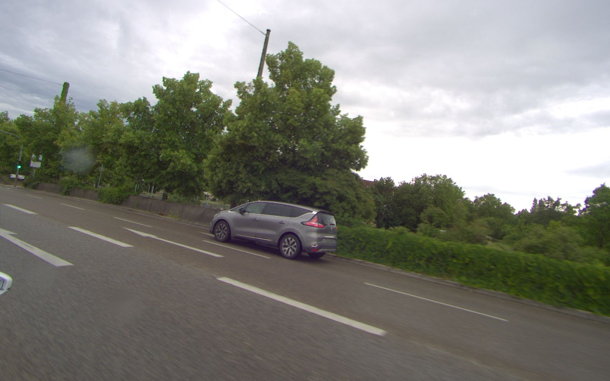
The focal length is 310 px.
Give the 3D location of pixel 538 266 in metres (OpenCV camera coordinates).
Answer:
(6.57, 1.83, 8.87)

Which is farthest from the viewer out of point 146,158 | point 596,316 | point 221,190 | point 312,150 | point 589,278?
point 146,158

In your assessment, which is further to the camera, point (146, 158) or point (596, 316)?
point (146, 158)

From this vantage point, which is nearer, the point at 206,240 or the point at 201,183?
the point at 206,240

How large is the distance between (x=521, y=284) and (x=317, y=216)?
6.05 metres

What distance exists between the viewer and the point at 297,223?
9.43 metres

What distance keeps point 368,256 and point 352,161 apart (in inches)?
203

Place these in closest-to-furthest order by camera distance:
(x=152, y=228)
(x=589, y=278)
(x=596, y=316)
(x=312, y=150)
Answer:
1. (x=596, y=316)
2. (x=589, y=278)
3. (x=152, y=228)
4. (x=312, y=150)

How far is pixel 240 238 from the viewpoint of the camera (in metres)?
10.6

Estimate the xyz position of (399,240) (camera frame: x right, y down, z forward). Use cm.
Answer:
(326, 139, 1098)

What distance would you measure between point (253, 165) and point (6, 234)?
31.3ft

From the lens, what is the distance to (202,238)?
11.3m

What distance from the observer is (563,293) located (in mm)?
8369

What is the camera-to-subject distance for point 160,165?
21.7 m

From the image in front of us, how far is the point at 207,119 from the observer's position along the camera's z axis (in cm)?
2202

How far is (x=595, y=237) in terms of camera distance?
118ft

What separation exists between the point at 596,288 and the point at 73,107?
4301 centimetres

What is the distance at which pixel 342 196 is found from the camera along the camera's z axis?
13644 mm

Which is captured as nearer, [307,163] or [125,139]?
[307,163]

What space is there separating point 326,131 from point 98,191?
19.1m

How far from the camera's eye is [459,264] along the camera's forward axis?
9846mm

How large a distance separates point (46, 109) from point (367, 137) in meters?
33.0

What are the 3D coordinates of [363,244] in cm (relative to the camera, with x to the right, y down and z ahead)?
(209, 161, 1140)
